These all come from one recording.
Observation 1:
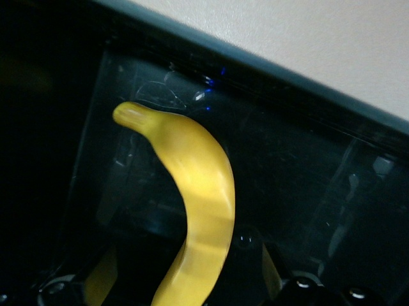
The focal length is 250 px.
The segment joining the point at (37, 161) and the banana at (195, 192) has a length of ten centimetres.
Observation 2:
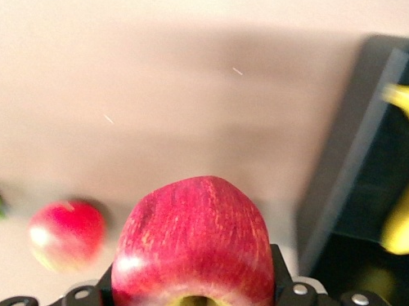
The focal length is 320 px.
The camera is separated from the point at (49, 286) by forty-eight centimetres.
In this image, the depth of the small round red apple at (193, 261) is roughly ten centimetres.
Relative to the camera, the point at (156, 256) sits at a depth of eleven centimetres.
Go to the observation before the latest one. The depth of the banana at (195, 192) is sixteen centimetres.
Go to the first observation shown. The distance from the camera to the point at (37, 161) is fifteen centimetres.
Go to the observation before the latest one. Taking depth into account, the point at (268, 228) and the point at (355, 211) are seven centimetres apart.
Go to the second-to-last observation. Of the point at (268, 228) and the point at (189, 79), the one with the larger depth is the point at (268, 228).
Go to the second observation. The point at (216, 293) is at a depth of eleven centimetres.
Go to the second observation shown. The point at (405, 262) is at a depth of thirty-four centimetres.
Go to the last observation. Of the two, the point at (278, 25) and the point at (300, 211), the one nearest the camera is the point at (278, 25).
